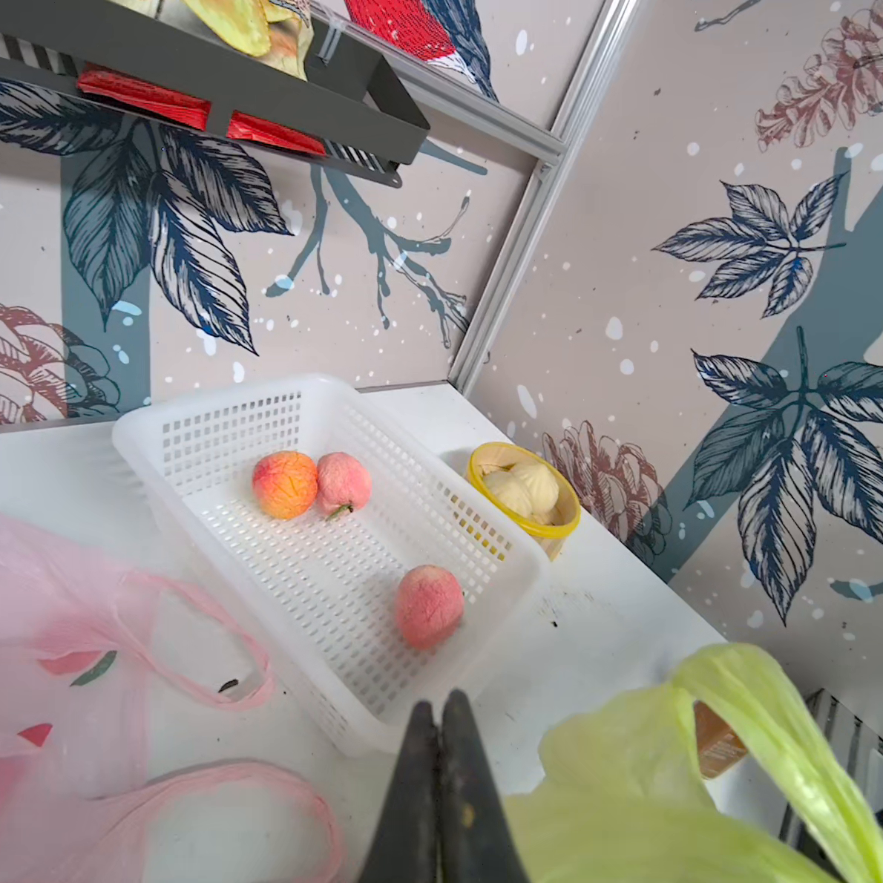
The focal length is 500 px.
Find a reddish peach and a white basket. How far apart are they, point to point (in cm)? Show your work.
Reddish peach: pixel (428, 595), depth ~ 45.3 cm
White basket: pixel (309, 573), depth ~ 49.6 cm
Gap in the image plane ~ 11.8 cm
Depth gap = 49.6 - 45.3 = 4.3 cm
Total distance = sqrt(gap in the image plane**2 + depth gap**2) = sqrt(11.8**2 + 4.3**2) = 12.6 cm
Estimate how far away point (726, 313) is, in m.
0.698
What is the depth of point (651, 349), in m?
0.775
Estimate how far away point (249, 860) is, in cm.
31.4
